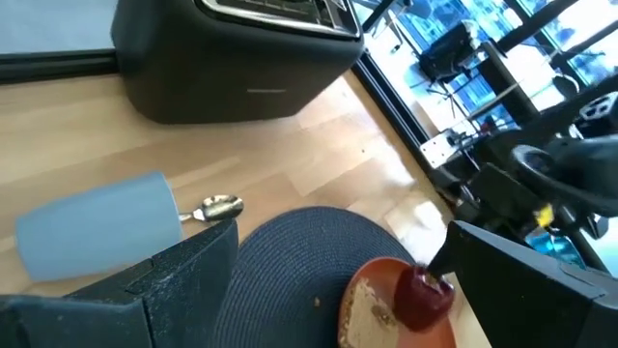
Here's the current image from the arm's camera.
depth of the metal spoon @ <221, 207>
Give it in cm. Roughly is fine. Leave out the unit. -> 35
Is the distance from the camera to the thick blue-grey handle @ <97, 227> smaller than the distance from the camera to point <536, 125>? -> yes
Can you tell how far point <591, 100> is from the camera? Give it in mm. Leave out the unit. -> 477
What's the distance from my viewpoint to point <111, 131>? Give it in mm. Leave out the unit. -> 331
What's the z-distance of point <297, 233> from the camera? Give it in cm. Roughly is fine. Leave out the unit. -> 40
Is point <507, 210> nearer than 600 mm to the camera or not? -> yes
